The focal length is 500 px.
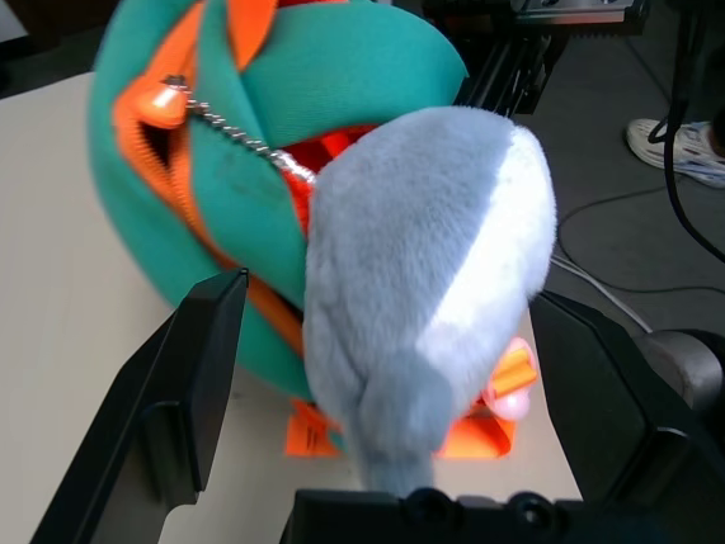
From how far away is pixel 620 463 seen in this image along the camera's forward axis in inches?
3.36

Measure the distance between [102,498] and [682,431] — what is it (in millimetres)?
83

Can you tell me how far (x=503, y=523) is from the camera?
6.1 cm

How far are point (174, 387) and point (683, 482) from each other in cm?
8.0

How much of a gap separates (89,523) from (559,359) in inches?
3.64

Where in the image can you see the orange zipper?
(175, 180)

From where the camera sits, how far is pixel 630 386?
8.6 cm

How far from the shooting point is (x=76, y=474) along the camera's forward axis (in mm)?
65

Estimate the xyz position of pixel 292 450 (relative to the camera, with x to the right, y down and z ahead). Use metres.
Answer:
(-0.044, 0.112, 0.311)

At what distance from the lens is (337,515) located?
6.0 centimetres

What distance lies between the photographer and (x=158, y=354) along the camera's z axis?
0.283 feet

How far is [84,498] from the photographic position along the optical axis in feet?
0.202

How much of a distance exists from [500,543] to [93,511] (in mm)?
49

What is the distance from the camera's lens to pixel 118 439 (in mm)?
70

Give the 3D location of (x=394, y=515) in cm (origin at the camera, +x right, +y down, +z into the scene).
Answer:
(0.4, 3.0, 6.1)
